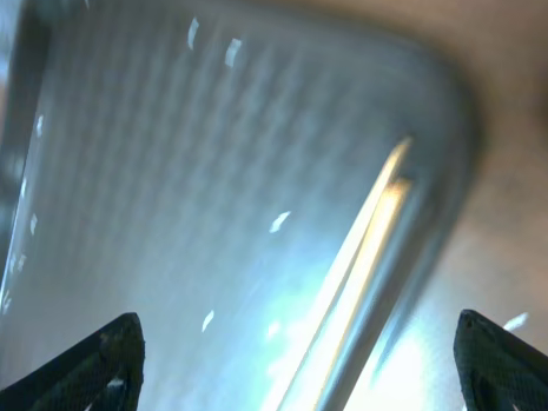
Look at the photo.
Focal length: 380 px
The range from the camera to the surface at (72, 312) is 29.0 centimeters.
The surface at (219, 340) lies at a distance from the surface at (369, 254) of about 10.6 centimeters.
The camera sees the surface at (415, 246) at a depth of 16.9 centimeters.
